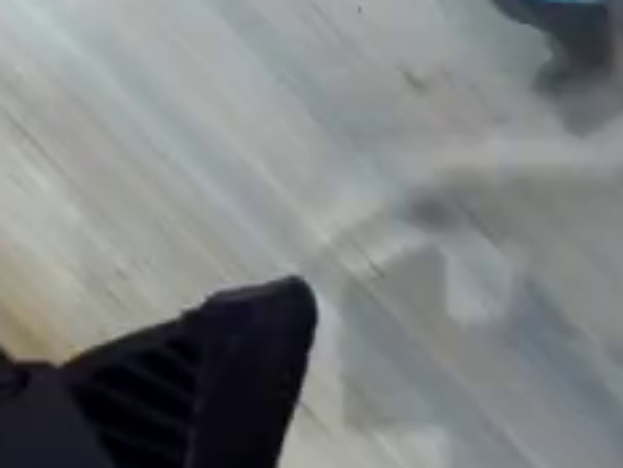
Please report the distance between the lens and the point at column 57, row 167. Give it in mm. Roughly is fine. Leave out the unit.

423

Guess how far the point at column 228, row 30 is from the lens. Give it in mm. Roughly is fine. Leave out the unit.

405

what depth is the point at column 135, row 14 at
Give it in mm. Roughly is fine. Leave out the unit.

411

